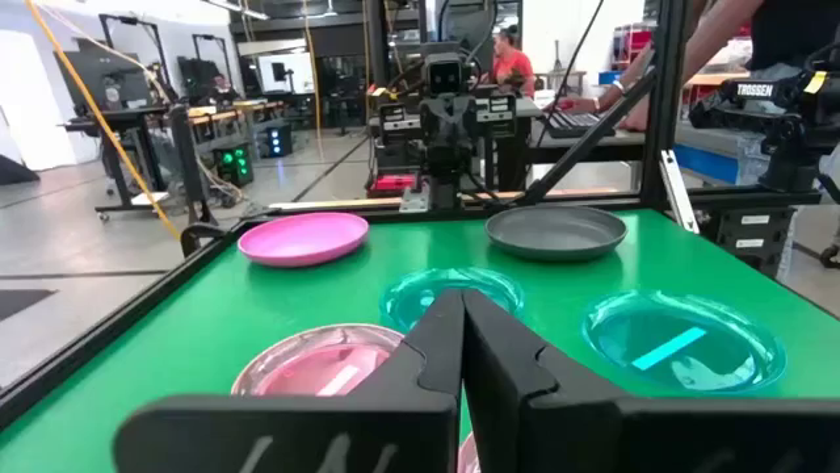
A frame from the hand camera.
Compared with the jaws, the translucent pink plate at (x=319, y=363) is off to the left.
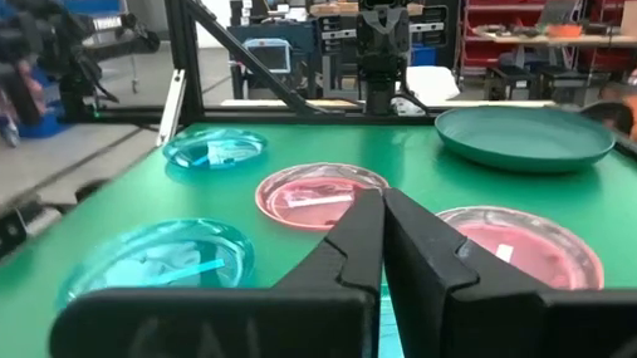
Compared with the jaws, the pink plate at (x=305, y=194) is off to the left.
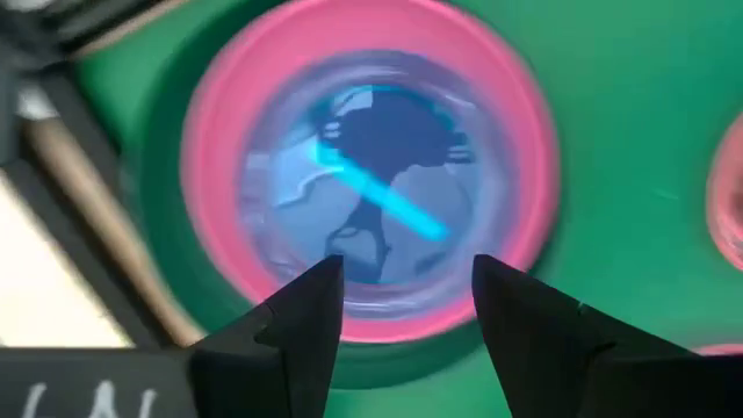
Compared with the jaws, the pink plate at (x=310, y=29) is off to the left.
